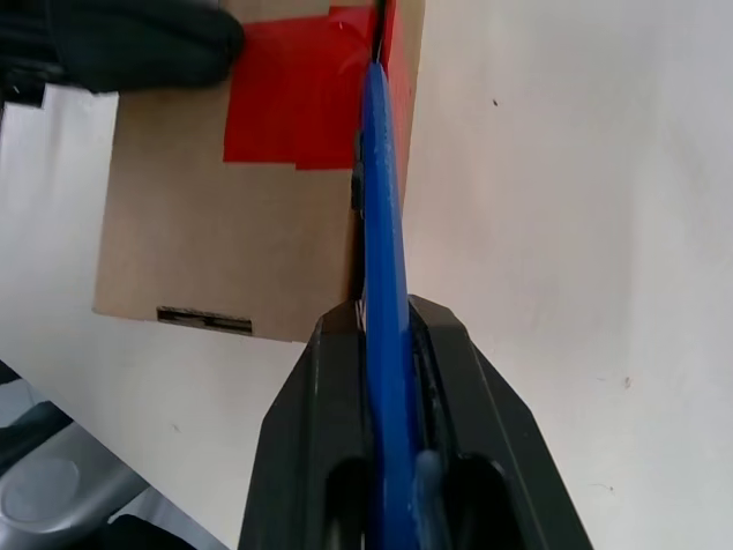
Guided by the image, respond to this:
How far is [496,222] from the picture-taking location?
17.8 cm

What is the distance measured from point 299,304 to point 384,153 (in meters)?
0.052

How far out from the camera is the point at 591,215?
16.9 centimetres

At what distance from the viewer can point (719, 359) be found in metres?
0.155

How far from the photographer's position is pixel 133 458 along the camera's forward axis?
0.224m

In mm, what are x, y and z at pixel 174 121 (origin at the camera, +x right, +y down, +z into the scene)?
(-62, -50, 145)

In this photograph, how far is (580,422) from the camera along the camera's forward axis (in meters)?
0.166

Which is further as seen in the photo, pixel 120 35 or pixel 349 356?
pixel 120 35

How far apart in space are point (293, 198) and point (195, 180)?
35 millimetres

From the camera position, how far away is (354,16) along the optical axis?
0.130 m

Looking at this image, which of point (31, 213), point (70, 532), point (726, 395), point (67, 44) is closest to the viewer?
point (67, 44)

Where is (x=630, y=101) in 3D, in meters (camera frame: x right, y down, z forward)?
(0.098, -0.065, 0.168)

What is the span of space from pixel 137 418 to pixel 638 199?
9.56 inches

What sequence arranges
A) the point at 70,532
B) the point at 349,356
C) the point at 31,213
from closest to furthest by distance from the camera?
the point at 349,356, the point at 31,213, the point at 70,532

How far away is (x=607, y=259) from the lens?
6.57 inches

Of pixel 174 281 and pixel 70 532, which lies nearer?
pixel 174 281

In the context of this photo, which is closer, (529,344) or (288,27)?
(288,27)

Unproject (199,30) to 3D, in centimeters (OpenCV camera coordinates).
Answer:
(-4.9, -7.1, 12.9)

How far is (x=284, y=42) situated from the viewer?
13.6 cm

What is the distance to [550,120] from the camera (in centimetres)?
17.5

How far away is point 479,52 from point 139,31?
127mm

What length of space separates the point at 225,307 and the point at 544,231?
4.70 inches

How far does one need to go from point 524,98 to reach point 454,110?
0.090ft
